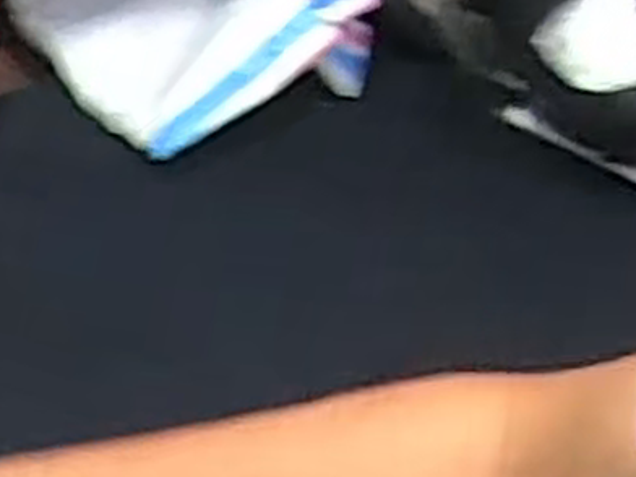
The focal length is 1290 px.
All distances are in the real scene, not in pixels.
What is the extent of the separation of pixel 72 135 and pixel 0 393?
300 mm

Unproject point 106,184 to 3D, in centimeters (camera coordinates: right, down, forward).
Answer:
(-20.5, -5.3, 123.6)

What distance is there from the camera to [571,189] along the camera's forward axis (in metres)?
1.231

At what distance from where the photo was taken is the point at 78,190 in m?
1.225

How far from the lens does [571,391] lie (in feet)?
1.664

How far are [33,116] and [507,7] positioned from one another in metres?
0.469

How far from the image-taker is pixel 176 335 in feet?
3.910

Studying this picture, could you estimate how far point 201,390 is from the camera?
46.49 inches

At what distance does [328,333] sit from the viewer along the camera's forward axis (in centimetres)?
122.9

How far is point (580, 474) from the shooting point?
19.51 inches

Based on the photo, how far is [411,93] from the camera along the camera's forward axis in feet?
4.158

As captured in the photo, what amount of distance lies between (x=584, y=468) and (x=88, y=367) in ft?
2.287

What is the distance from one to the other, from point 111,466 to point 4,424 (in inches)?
22.09

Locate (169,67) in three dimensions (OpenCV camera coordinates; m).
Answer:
(-0.143, -0.165, 1.231)

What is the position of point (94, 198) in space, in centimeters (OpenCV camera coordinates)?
(-21.5, -3.8, 122.6)

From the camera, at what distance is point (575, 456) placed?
19.47 inches
